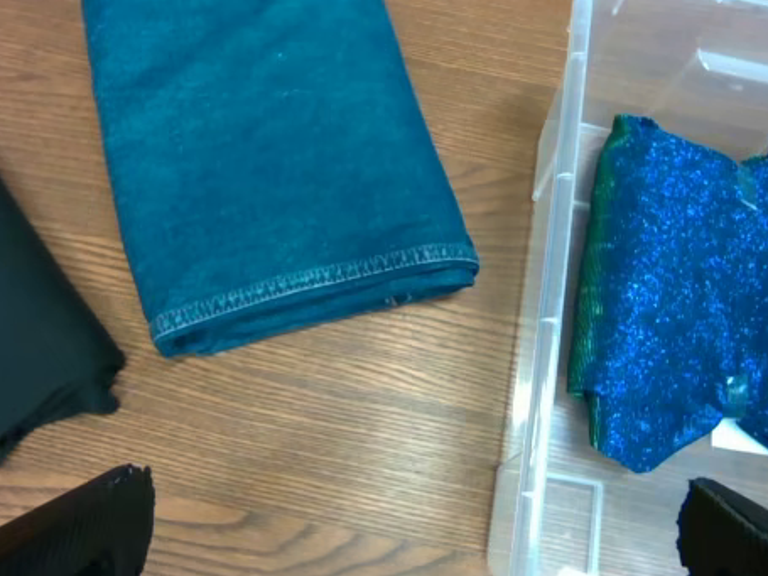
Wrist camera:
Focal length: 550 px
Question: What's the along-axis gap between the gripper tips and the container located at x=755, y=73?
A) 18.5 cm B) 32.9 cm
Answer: B

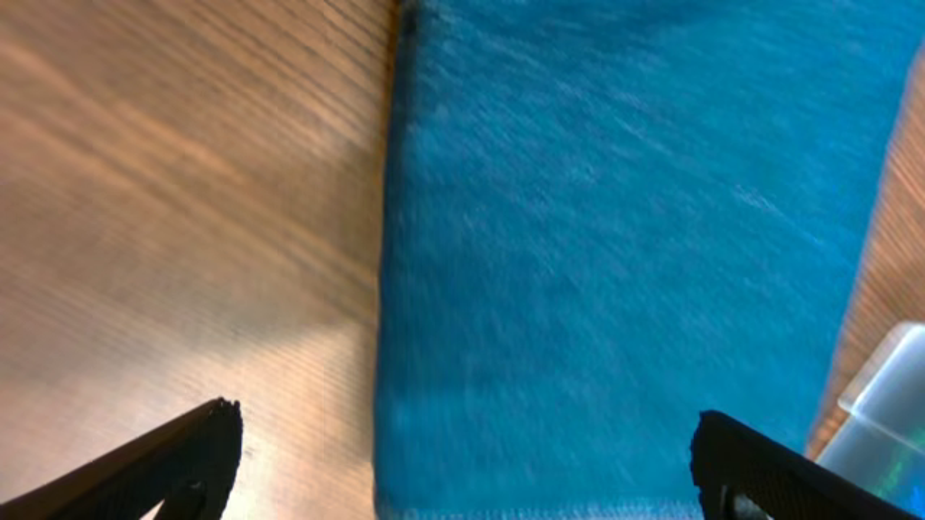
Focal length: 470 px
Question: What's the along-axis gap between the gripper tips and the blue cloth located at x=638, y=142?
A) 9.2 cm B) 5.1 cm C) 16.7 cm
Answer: A

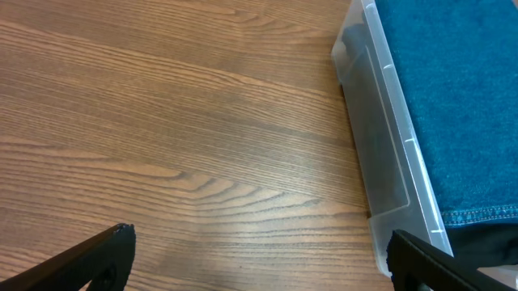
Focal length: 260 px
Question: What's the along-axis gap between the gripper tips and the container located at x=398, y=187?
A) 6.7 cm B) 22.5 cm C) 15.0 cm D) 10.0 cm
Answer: C

